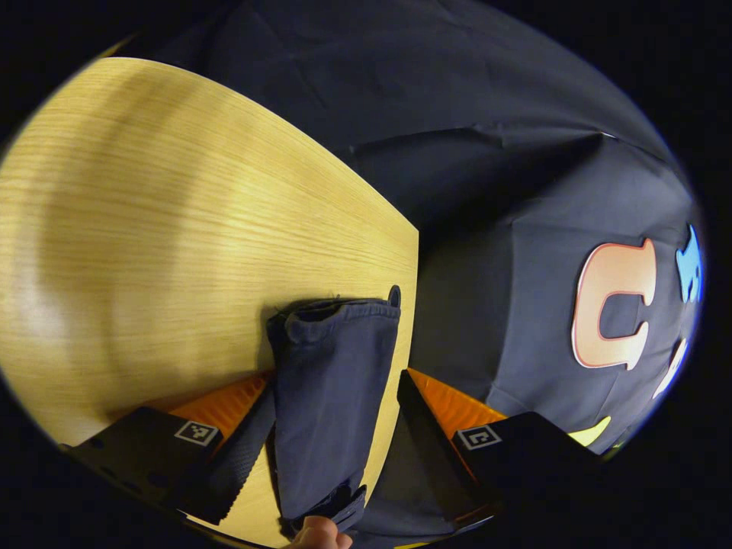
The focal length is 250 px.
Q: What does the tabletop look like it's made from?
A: It seems to be made of light wood or a wood-grain laminate.
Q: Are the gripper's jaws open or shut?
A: The gripper is open, with a wide gap between its two jaws.
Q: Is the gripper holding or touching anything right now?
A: Its jaws are on either side of a folded dark cloth item, but it doesn't appear to be gripping it firmly.
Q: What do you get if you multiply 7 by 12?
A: 84
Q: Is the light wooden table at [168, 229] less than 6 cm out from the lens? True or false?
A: false
